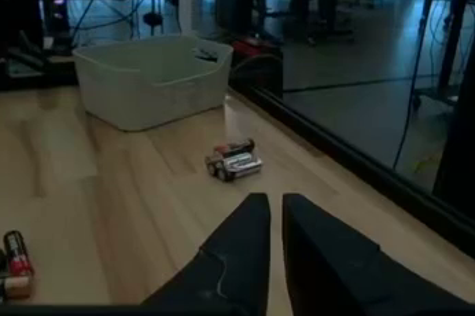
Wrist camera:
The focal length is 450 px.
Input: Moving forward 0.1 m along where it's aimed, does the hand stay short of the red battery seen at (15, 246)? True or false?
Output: True
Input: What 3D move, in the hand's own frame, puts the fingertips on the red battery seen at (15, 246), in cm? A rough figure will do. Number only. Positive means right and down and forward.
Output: [-17, 13, 18]
